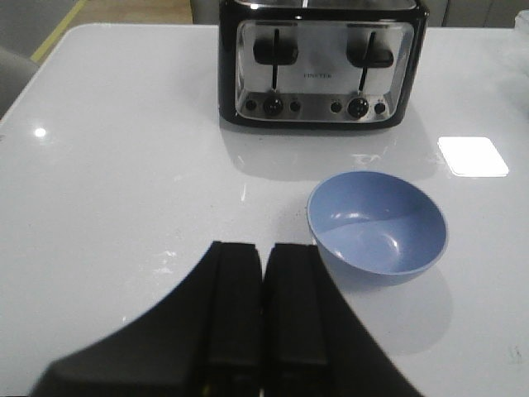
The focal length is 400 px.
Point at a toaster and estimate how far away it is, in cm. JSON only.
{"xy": [307, 64], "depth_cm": 50.9}
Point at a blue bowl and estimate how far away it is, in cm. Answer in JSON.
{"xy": [374, 223], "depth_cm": 45.2}
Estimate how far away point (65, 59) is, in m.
0.717
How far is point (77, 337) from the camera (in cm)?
36.1
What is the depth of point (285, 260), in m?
0.106
